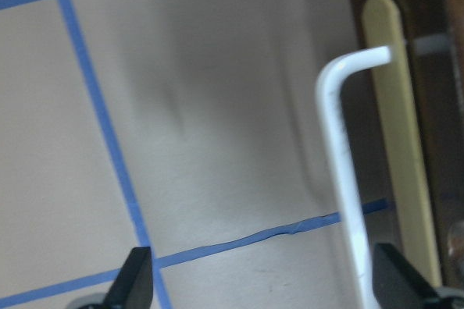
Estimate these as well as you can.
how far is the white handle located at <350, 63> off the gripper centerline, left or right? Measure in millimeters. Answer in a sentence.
The off-center distance of the white handle located at <350, 63> from the gripper centerline is 38 mm right.
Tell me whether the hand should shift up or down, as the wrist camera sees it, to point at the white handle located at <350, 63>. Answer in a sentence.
Going by the hand-eye camera, the hand must shift toward the white handle located at <350, 63> up.
